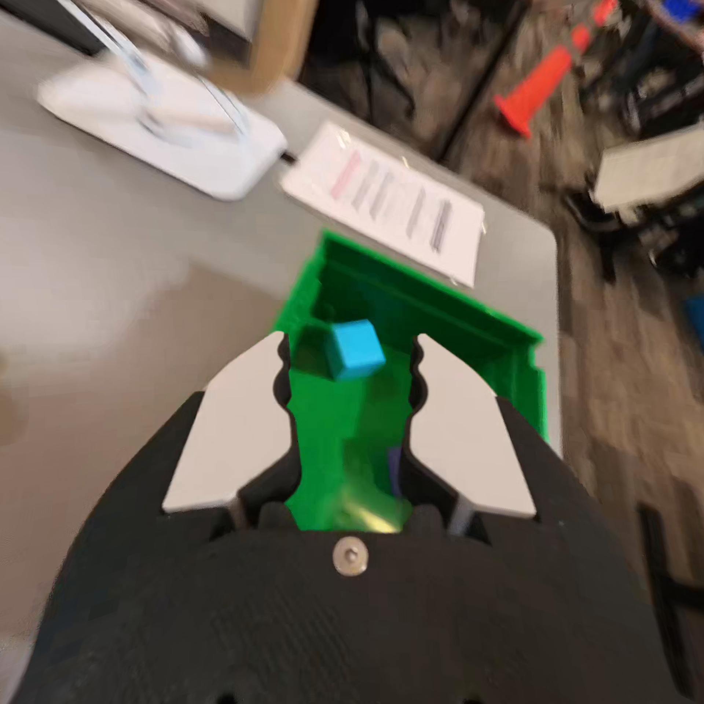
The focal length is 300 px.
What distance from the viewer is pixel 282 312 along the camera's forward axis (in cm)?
19.4

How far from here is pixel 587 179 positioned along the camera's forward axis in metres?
2.305

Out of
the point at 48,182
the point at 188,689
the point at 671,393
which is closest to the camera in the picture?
the point at 188,689

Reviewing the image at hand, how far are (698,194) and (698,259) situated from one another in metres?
0.887

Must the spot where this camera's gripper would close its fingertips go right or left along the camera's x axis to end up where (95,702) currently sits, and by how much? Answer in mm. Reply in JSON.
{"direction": "left", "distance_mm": 31}

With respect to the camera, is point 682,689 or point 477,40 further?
point 477,40

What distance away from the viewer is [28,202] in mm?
276

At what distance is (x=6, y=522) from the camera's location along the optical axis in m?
0.192

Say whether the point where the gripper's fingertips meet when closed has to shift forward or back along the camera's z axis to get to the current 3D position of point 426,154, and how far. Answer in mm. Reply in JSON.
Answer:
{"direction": "forward", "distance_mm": 1662}

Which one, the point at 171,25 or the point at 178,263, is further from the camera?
the point at 178,263

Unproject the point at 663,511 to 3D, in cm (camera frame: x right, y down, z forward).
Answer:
(131.5, 67.3, 124.8)

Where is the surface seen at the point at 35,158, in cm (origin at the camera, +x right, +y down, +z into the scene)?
(-31.7, -19.4, 29.6)

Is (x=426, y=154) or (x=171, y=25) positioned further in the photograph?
(x=426, y=154)

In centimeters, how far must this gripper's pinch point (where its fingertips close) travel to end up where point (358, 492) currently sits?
17.3

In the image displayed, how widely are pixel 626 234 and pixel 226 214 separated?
94.84 inches

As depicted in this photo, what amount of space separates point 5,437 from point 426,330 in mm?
339

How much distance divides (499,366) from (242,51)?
331mm

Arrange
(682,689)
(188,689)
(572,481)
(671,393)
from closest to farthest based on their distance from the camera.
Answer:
(188,689) → (572,481) → (682,689) → (671,393)

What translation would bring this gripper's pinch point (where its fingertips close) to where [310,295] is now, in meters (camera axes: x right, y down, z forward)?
(-0.036, -0.042, 0.112)

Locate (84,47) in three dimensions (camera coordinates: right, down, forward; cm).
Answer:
(-33.9, -38.6, 37.4)

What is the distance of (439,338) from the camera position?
0.977 feet

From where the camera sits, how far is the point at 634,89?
312.5cm

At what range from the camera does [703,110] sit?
2.798m

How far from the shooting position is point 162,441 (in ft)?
0.246

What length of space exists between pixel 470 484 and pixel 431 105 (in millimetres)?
2717

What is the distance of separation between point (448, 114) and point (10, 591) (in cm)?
279.5

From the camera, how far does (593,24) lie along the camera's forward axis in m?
1.855
